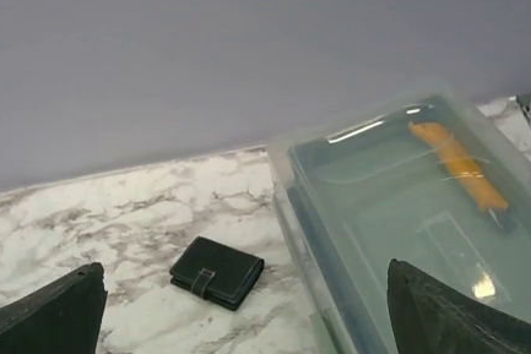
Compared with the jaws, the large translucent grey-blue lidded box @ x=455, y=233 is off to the right.
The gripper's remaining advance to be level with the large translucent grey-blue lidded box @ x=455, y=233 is 16 cm.
